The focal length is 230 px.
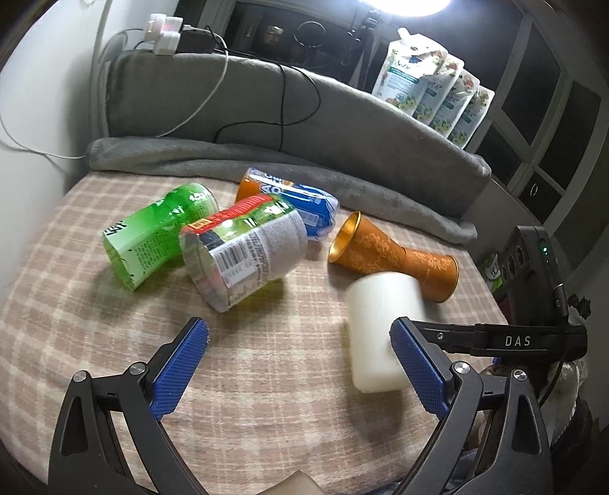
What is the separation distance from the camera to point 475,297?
0.354 meters

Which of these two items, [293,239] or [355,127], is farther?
[355,127]

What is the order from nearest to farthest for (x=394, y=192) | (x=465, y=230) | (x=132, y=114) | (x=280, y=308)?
(x=280, y=308)
(x=132, y=114)
(x=394, y=192)
(x=465, y=230)

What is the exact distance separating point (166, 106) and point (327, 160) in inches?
11.46

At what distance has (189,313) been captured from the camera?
0.186 meters

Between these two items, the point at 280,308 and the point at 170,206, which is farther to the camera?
the point at 280,308

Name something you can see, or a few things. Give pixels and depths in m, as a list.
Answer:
- grey pillow (303, 111): 0.314 m

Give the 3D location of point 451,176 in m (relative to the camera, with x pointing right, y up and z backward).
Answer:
(0.327, 0.166, -0.411)

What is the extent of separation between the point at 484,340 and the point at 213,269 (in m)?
0.184

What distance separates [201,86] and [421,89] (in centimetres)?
44.1

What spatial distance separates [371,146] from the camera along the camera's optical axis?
1.196 feet

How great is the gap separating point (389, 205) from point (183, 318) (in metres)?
0.375

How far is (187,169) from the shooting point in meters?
0.311

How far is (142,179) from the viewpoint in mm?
285

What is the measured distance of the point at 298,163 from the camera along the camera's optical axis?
0.365 m

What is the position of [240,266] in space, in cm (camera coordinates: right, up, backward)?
(-4.3, -1.0, -16.5)

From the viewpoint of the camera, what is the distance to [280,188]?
26.8 centimetres

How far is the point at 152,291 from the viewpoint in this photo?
185mm
